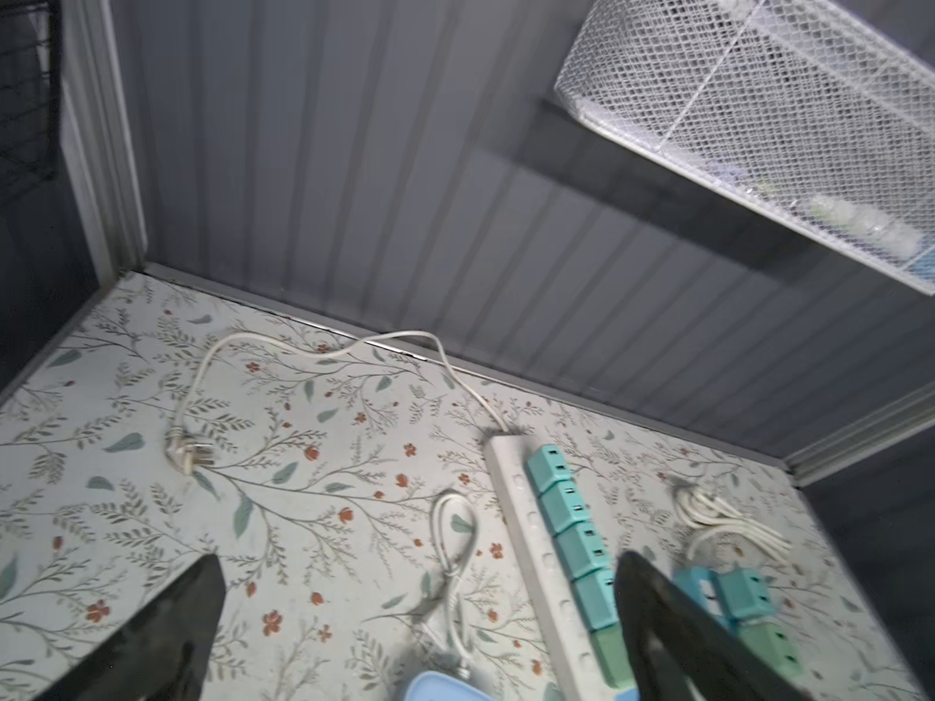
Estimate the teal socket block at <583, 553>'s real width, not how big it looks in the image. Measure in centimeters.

about 4.8 cm

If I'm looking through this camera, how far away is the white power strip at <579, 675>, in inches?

about 14.2 in

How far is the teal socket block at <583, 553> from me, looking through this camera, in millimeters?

about 393 mm

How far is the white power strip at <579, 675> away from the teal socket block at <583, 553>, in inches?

about 3.8 in

